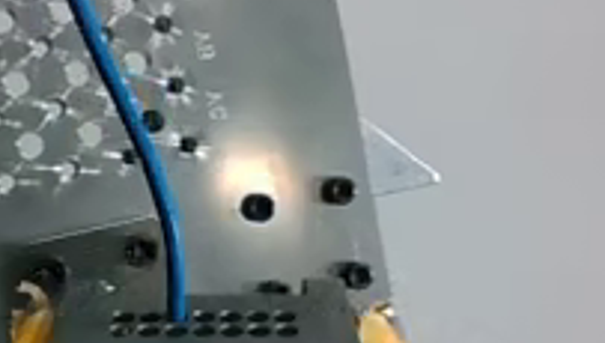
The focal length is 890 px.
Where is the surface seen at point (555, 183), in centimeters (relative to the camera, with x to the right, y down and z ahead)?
(10.1, 0.5, 37.7)

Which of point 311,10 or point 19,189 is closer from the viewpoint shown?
point 19,189

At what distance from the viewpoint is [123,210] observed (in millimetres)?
285

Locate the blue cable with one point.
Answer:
(105, 64)

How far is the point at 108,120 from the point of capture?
284mm

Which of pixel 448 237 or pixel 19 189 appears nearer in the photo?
pixel 19 189

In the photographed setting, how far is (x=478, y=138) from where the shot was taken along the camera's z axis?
0.365 meters

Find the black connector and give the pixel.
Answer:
[204,341]

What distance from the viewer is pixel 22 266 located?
0.898 feet

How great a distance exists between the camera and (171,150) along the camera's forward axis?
11.46 inches

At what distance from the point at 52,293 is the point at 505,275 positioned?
18.8 centimetres

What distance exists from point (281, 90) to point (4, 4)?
94 millimetres

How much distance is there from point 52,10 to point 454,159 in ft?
0.550

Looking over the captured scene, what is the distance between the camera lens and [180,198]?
292 mm

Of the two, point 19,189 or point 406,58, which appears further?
point 406,58

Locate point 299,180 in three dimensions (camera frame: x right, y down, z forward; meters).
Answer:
(-0.001, 0.003, 0.306)

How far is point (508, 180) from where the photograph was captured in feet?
1.216

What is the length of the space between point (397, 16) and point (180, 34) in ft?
0.320

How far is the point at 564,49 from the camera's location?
0.373 meters
